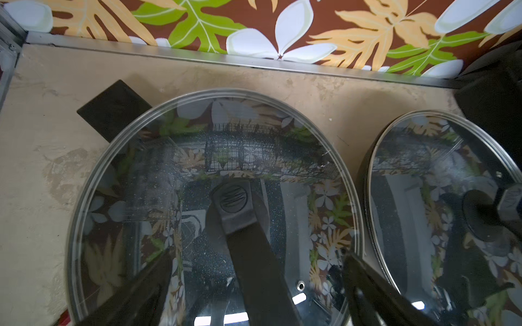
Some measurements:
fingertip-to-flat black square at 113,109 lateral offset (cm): 19.7 to the left
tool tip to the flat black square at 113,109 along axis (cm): 18.7
